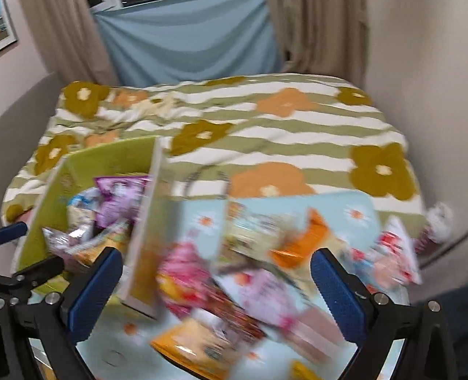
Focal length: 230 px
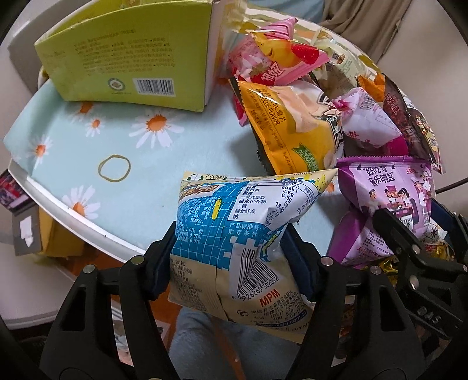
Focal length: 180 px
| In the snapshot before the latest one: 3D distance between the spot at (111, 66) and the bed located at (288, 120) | 121 cm |
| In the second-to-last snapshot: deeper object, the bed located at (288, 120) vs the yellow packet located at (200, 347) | the bed |
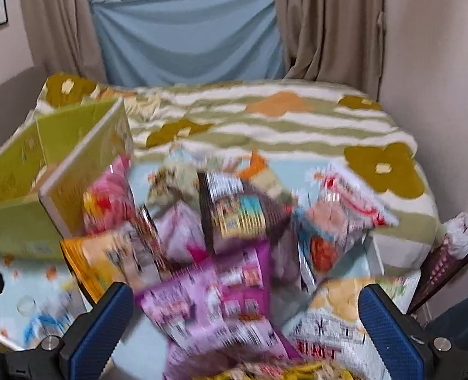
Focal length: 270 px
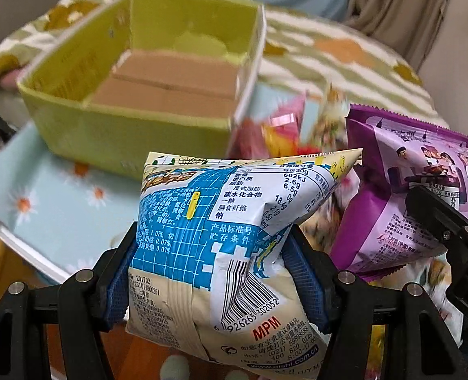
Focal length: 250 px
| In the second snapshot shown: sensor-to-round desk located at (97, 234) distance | 12 cm |
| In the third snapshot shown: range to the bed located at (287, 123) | 91 cm |
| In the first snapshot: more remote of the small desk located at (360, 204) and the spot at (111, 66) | the spot at (111, 66) |
